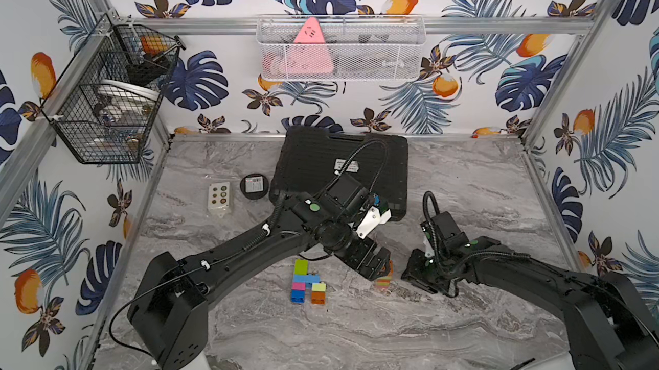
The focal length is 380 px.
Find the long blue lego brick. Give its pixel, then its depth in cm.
(304, 276), 91.9 cm
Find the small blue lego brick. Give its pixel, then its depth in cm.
(297, 296), 89.3 cm
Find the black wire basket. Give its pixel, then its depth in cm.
(103, 110), 85.2 cm
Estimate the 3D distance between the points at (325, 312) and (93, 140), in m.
0.613
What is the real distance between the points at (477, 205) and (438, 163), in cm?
18.1
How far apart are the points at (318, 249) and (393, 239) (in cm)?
20.0
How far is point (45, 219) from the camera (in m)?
0.749
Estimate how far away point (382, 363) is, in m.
0.816
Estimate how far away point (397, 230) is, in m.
1.030
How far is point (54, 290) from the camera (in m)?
0.763
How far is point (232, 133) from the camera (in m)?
1.293
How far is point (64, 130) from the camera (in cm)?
73.6
